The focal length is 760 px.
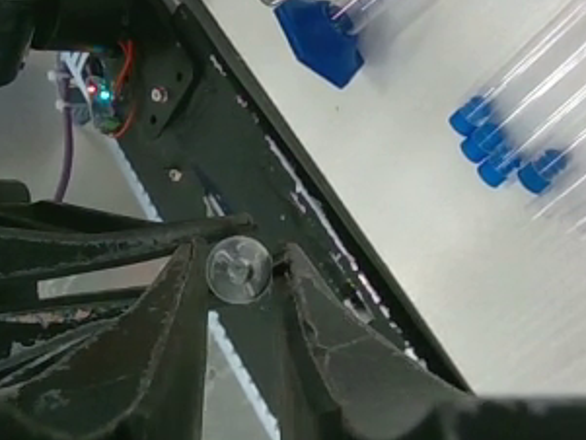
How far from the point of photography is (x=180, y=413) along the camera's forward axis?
9.7 cm

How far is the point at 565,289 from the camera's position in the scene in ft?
1.100

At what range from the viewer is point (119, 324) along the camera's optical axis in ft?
0.332

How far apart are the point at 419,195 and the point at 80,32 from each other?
250 mm

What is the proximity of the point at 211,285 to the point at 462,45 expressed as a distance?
0.250 metres

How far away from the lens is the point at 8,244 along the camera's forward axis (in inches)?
6.96

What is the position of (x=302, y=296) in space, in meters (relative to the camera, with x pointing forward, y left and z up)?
(0.114, -0.001, -0.011)

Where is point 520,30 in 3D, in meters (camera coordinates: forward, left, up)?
(0.332, -0.099, 0.083)

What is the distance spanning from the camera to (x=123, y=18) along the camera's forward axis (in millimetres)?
498

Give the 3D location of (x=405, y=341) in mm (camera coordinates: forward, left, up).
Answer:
(396, -57, -62)

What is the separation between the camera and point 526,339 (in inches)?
13.81

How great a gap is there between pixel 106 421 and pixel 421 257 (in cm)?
32.7

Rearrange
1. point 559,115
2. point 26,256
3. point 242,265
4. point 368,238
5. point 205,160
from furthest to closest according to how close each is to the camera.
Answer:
1. point 205,160
2. point 368,238
3. point 559,115
4. point 26,256
5. point 242,265

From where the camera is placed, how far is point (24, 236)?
0.179m

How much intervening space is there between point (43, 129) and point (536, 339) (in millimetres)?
440

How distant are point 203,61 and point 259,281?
13.82 inches

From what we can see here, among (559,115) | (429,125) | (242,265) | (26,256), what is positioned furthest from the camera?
(429,125)

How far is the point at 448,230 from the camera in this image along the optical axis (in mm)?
372

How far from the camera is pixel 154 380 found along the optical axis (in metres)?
0.082

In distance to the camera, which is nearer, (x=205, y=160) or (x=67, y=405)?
(x=67, y=405)

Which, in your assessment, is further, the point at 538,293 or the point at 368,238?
the point at 368,238

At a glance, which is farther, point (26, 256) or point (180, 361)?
point (26, 256)

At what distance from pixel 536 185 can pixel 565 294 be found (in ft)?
0.161
